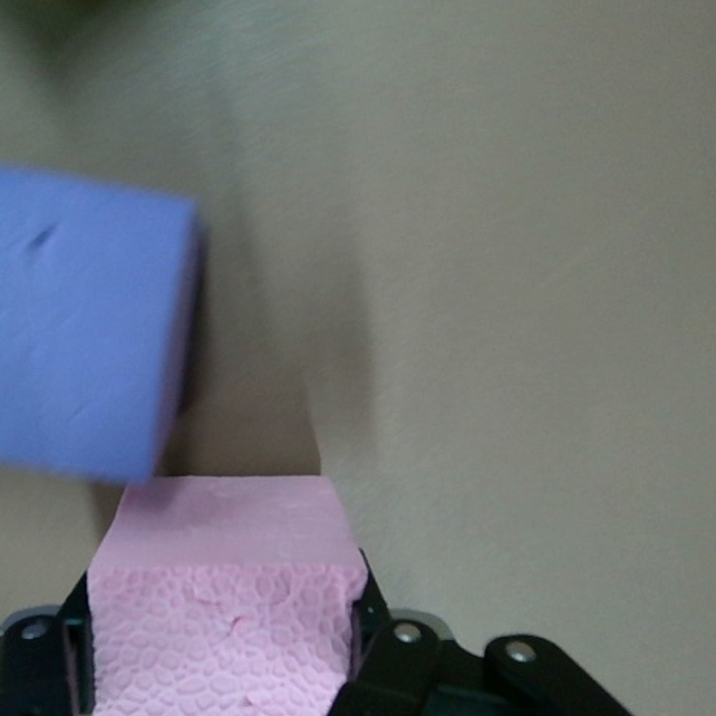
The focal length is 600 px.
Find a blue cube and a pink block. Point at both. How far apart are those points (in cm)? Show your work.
Blue cube: at (36, 291), depth ~ 11.7 cm
Pink block: at (225, 580), depth ~ 12.2 cm
Gap in the image plane ~ 6.9 cm
Depth gap = 12.2 - 11.7 = 0.5 cm
Straight-line distance = sqrt(gap in the image plane**2 + depth gap**2) = sqrt(6.9**2 + 0.5**2) = 6.9 cm
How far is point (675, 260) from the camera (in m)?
0.188
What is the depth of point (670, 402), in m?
0.196
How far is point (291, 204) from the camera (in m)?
0.179
